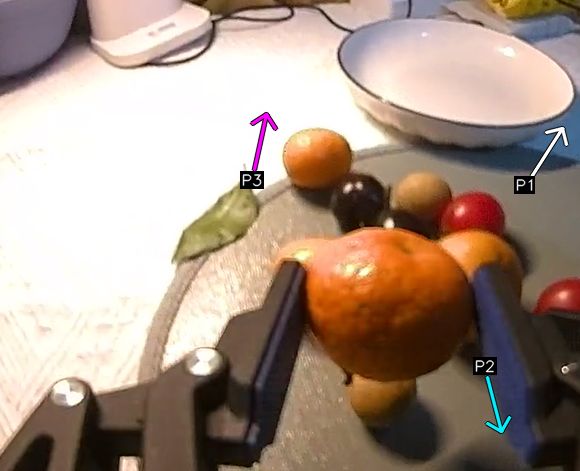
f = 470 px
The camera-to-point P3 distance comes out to 31 centimeters.
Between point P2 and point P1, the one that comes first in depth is point P2.
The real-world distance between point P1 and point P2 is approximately 24 centimeters.
